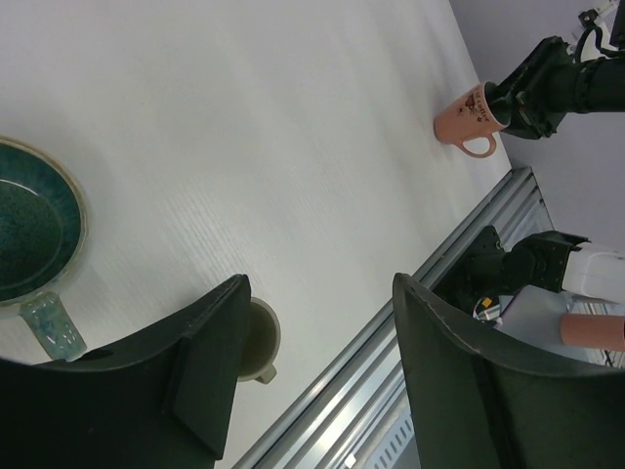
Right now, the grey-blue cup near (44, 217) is 22.8 centimeters from the gripper tips.
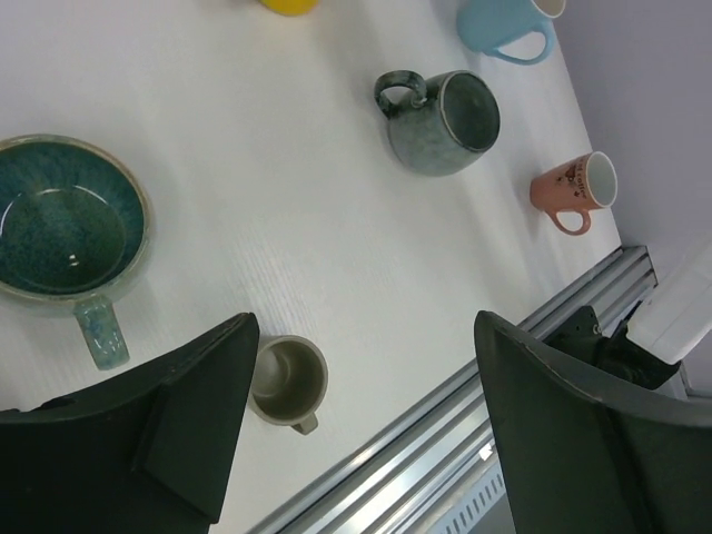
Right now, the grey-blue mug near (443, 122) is 29.4 centimeters from the gripper tips.
